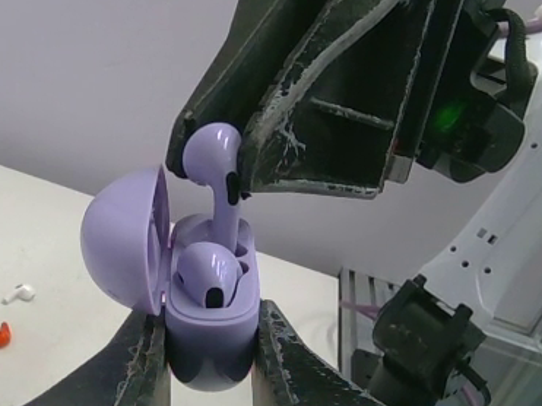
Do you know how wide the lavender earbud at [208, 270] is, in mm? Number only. 13
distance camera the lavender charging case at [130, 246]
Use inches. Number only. 4.5
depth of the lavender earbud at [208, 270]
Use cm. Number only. 11.8
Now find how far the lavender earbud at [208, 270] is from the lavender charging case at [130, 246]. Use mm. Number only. 17
